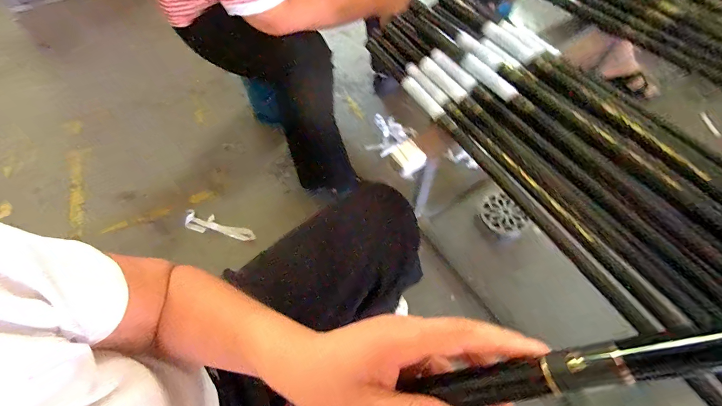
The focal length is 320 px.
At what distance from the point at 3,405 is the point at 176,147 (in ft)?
3.829

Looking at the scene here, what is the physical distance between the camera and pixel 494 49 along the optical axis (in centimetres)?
47.9

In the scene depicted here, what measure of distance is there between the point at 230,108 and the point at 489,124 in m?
1.042

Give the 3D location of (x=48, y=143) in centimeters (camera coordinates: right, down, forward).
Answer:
(-111.0, -21.0, 115.2)

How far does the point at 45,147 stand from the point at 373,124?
45.93 inches

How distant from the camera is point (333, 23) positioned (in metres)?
0.659

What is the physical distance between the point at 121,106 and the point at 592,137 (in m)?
1.523

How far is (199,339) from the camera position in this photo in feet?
1.021

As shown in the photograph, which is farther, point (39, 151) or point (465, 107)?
point (39, 151)

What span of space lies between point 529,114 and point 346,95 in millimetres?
836

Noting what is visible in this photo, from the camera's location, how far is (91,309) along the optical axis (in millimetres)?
234

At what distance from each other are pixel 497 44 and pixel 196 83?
3.825 ft

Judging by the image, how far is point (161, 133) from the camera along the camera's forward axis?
3.924 feet

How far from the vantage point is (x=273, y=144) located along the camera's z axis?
109.1 cm

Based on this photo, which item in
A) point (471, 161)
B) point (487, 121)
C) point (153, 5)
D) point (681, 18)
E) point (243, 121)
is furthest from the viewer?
point (153, 5)

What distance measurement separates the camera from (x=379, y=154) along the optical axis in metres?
1.078

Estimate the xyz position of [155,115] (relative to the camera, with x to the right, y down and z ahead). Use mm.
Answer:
(-779, -331, 1230)

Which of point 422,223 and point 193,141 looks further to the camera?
point 193,141

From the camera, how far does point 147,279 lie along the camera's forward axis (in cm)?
31.5

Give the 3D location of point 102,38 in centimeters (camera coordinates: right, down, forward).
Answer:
(-127.2, -81.2, 159.6)

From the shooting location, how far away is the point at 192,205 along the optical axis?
99.7cm

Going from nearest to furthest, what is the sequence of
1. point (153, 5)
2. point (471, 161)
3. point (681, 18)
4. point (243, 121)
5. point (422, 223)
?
point (681, 18) < point (422, 223) < point (471, 161) < point (243, 121) < point (153, 5)

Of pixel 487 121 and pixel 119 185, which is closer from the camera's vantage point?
pixel 487 121
